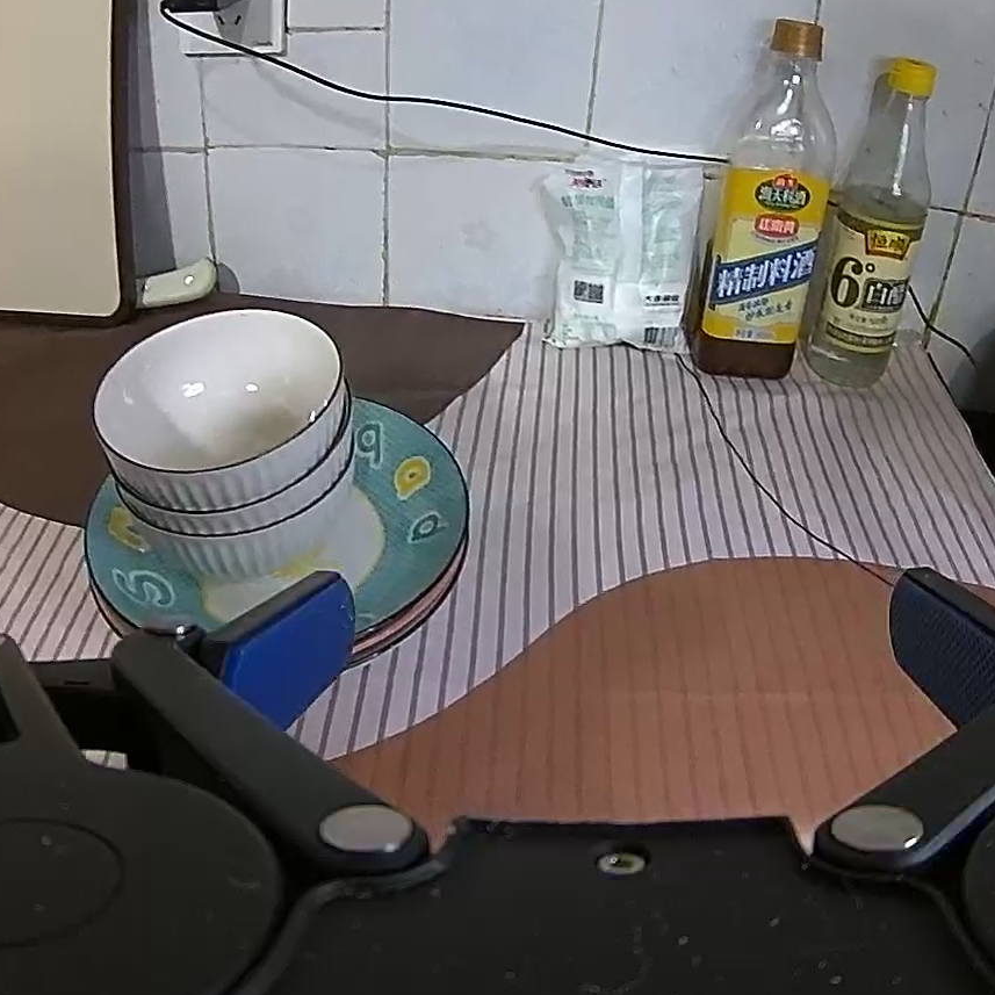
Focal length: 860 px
**If the robot picked up the teal plate at [398, 552], would it need to carry it left or right to reach the white packet?**
right

**Is the white packet less than 230 mm wide from edge to edge? (yes/no)**
yes

**Relative to where the white packet is, is the teal plate at [398, 552] farther from the lens or closer to it?**
closer

**To get the teal plate at [398, 552] to the white packet, which way does it have to go in the frame: down or up?**
up

